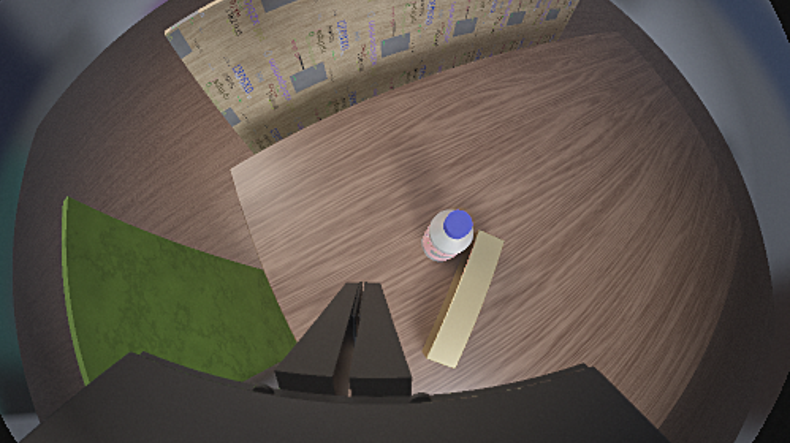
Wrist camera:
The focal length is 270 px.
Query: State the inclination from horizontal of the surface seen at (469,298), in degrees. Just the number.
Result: 0
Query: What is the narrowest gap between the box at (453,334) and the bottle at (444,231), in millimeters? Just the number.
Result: 10
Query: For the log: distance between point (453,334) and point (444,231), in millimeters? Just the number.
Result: 130
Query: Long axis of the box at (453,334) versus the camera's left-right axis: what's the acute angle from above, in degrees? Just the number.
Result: 66
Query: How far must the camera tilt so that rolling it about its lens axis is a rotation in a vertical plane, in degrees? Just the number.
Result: 74
